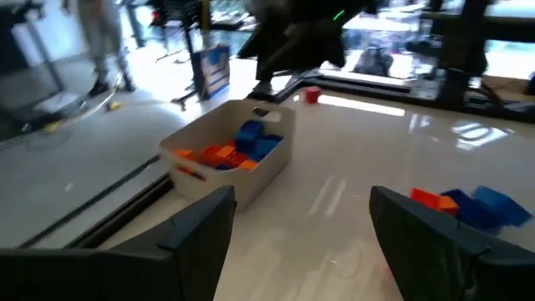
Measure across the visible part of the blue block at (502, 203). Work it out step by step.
True size: about 2.3 cm
Opposite edges: (495, 213), (508, 196)
Size in the image = sqrt((508 - 495)^2 + (213 - 196)^2) = 21 px
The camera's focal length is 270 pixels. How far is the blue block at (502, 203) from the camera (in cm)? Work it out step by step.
Depth = focal length * true size / size in the image = 270 * 2.3 / 21 = 29.6 cm
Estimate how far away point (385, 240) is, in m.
0.092
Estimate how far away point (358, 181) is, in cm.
42.1
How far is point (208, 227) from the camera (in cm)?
7.8
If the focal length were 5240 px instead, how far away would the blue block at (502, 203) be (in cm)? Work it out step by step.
Depth = focal length * true size / size in the image = 5240 * 2.3 / 21 = 573.9 cm
